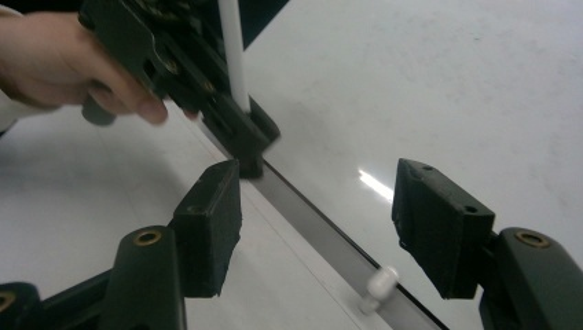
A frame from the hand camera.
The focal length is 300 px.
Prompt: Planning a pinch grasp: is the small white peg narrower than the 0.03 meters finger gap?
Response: yes

